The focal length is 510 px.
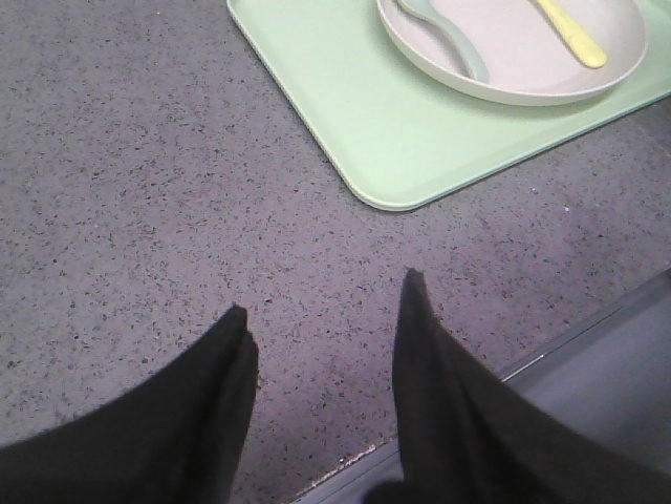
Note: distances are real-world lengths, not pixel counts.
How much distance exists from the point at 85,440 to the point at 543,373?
10.65 inches

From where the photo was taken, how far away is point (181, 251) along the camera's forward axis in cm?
31.5

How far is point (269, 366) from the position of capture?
28.1 centimetres

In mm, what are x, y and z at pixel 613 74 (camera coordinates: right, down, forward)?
(218, -121, 408)

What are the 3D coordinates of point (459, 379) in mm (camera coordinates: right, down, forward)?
(21, 26, 88)

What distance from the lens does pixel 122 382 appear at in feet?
0.89

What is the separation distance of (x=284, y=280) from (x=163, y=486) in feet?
0.80

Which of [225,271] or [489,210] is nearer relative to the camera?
[225,271]

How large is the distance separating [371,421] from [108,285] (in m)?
0.17

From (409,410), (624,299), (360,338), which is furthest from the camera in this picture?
(624,299)

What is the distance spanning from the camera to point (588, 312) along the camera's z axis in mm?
313

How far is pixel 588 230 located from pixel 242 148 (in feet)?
0.79

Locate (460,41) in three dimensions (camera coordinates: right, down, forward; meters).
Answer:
(0.102, -0.154, 0.426)

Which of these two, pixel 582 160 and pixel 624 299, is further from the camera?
pixel 582 160

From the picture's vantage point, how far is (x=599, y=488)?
60 mm

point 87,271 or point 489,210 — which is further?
point 489,210

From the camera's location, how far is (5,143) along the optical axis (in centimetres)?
35.1

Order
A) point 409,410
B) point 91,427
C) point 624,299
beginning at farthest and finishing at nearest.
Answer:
point 624,299
point 409,410
point 91,427

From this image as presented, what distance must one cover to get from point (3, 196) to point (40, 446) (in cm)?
31.8

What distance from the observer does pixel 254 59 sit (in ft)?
1.36

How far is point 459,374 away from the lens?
0.293 feet

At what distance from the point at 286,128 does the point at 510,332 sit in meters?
0.21

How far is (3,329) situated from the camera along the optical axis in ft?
0.92
